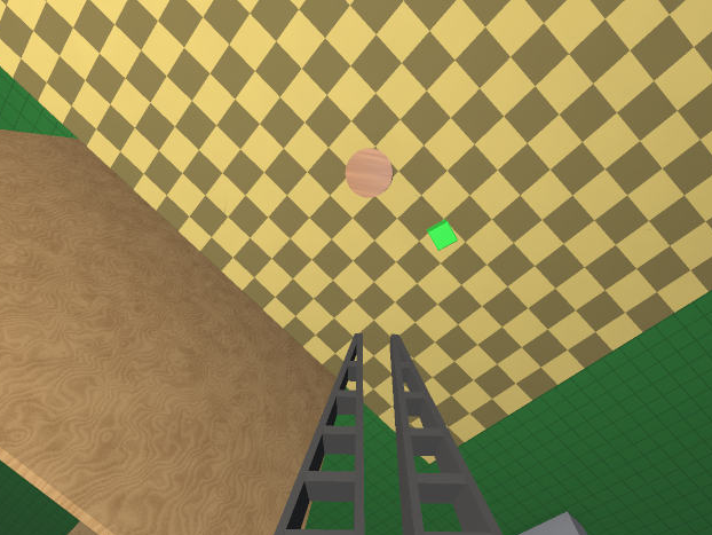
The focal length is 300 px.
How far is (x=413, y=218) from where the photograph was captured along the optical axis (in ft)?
1.078

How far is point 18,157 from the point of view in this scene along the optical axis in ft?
2.107

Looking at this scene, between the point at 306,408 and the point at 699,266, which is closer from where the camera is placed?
the point at 699,266

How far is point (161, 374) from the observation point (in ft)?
1.800

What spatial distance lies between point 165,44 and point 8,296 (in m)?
0.451

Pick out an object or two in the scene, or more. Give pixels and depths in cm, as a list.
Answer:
- cylinder (369,173): 28.8 cm
- cube (442,235): 30.7 cm

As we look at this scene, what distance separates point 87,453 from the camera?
0.408m

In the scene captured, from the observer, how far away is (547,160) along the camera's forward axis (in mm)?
295

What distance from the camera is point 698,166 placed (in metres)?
0.278

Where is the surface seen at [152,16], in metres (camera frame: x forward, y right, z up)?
(0.309, -0.205, 0.255)

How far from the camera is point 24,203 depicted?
1.910 ft

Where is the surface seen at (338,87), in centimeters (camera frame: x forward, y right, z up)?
(30.3, -1.7, 18.0)

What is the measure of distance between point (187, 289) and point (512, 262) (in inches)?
27.54

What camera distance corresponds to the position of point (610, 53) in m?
0.264

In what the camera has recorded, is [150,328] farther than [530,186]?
Yes

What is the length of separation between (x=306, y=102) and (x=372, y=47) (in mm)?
82

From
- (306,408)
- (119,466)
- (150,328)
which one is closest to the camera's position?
(119,466)

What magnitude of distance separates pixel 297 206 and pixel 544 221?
0.865 feet
